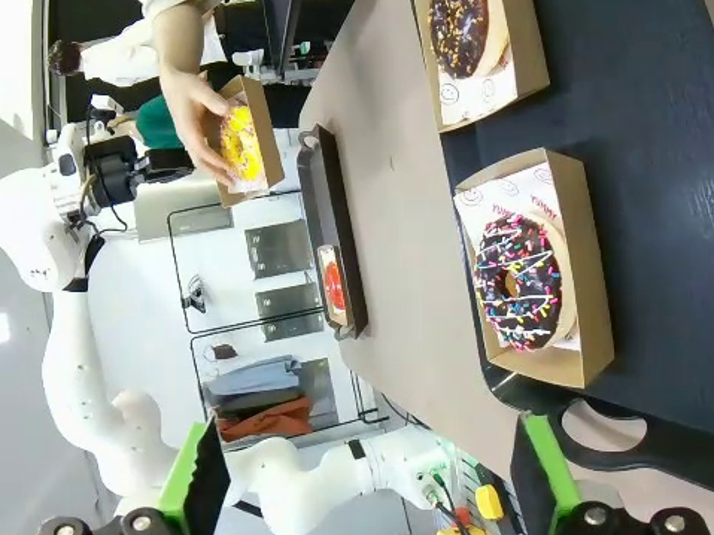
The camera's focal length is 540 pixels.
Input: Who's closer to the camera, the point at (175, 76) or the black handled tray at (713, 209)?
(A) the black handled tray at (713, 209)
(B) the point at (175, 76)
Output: A
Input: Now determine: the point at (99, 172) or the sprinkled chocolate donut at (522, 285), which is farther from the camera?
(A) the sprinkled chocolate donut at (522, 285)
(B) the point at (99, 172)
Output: B
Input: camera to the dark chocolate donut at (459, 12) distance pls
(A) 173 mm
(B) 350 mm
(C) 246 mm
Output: B
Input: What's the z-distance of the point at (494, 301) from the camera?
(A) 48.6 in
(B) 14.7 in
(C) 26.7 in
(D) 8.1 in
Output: B
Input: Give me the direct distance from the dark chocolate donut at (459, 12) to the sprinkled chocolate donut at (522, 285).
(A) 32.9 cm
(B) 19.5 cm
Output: B
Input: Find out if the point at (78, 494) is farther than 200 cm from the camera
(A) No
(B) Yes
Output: B
